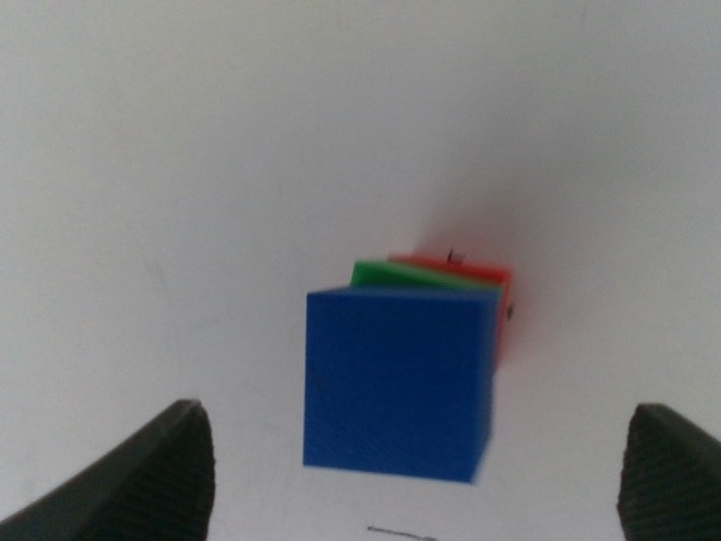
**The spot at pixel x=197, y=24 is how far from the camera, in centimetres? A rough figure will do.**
Around 35 cm.

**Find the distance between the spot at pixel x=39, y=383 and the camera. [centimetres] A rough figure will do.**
Around 37 cm.

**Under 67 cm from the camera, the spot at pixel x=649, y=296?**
Yep.

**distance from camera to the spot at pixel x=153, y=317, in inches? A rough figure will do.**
Around 14 in.

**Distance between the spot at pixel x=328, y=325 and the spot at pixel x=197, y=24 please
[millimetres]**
Around 221 mm.

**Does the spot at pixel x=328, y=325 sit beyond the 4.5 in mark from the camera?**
Yep.

